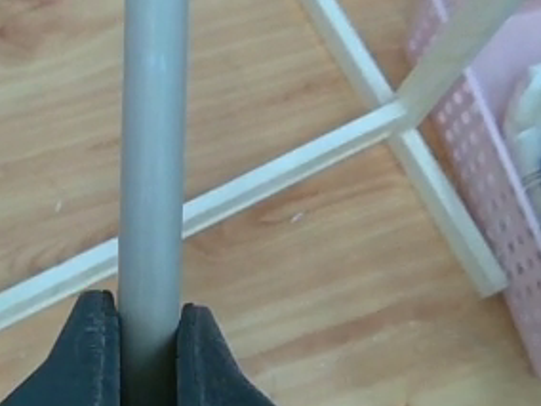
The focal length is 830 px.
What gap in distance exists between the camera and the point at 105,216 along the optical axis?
21.84 inches

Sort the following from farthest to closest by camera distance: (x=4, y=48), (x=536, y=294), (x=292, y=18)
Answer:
(x=292, y=18) → (x=4, y=48) → (x=536, y=294)

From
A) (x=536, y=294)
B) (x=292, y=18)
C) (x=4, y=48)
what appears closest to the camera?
(x=536, y=294)

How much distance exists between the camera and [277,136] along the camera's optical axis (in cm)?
59.7

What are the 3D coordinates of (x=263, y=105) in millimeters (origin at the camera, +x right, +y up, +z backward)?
(-7, 70, -603)

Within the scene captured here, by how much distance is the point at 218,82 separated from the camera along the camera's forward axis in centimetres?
60.2

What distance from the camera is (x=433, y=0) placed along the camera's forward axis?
558mm

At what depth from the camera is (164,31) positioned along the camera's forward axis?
0.121 metres

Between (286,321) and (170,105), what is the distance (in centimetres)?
44.2

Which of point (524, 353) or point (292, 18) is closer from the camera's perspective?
point (524, 353)

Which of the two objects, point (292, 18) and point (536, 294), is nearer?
point (536, 294)

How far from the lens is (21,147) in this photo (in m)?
0.559

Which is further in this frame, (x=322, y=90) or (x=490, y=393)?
(x=322, y=90)

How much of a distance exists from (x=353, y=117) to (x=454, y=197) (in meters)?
0.092

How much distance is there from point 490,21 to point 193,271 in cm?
24.1

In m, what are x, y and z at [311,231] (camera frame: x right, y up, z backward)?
(0.026, -0.020, -0.578)

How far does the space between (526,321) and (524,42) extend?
0.221 meters

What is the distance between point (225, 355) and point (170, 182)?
2.8 cm

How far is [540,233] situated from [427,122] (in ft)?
0.437

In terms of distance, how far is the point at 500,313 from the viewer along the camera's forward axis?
58.4cm

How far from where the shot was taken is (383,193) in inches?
23.53

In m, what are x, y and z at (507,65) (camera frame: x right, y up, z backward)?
(0.175, 0.103, -0.646)

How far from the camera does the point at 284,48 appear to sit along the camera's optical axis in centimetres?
62.1
